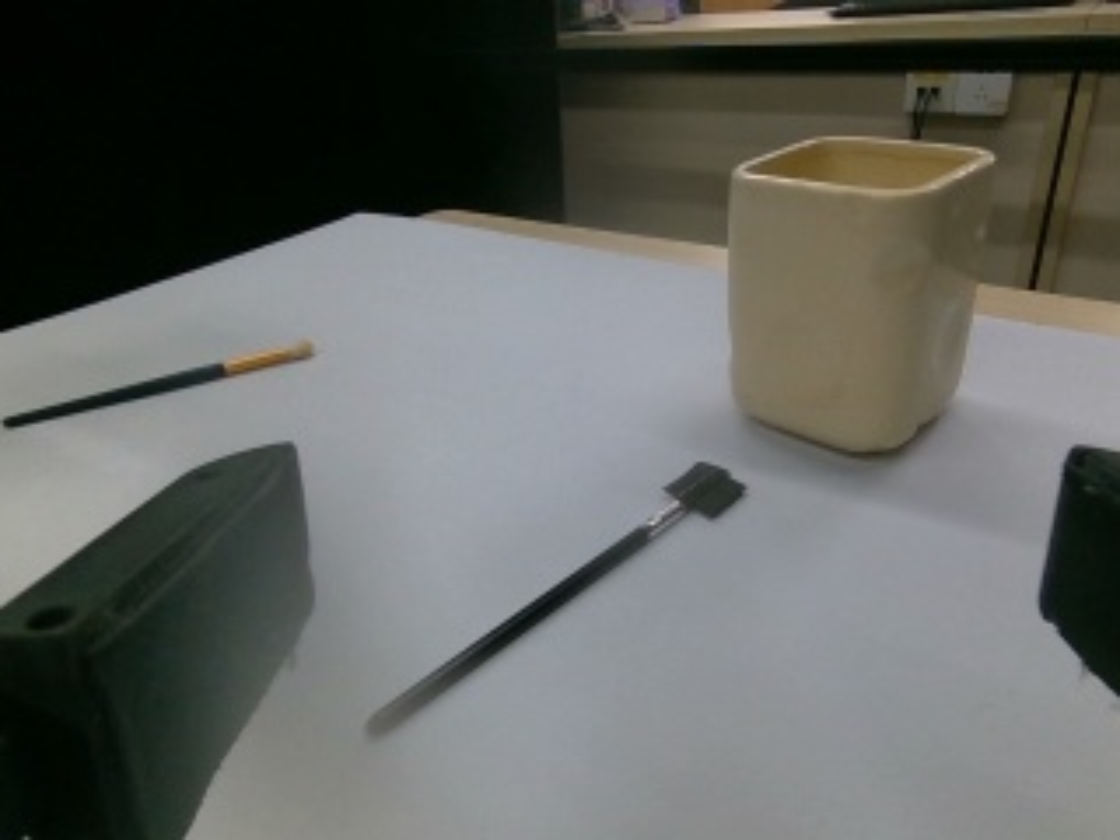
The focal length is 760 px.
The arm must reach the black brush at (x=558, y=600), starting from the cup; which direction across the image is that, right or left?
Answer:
Left
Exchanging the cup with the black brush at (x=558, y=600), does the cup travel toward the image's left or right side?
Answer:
Left
